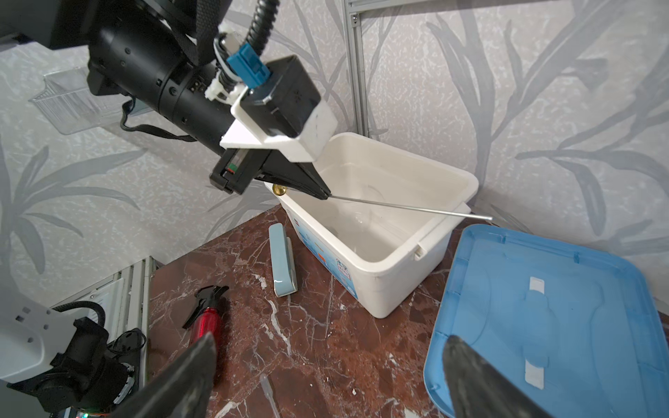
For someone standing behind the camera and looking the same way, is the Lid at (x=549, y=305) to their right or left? right
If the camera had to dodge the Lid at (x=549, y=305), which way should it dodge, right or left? left
